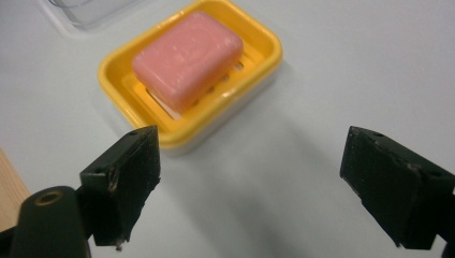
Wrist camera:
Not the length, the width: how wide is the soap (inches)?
About 3.0 inches.
